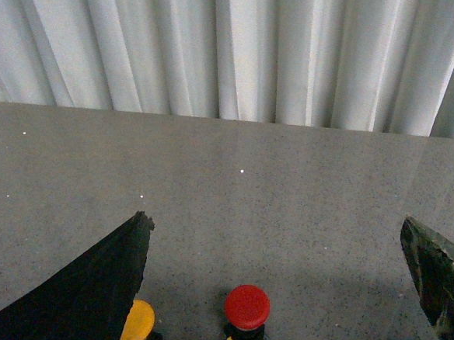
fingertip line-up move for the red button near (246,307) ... 0 in left and 6 in down
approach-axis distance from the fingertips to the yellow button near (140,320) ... 3 in
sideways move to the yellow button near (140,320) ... 4 in left
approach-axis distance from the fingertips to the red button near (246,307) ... 3 in
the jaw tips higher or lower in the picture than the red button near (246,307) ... Higher
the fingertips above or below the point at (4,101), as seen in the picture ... Below
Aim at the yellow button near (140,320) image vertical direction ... Down
